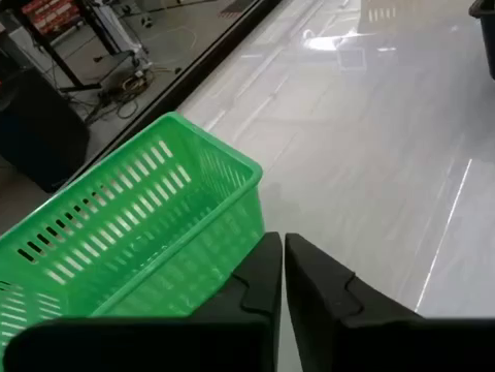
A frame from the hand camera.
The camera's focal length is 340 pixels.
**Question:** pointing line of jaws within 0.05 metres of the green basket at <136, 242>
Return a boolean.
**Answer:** false

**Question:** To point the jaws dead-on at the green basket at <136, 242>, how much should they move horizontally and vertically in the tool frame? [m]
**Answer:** left: 0.094 and down: 0.063

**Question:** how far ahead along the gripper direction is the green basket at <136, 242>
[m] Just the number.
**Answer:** 0.116

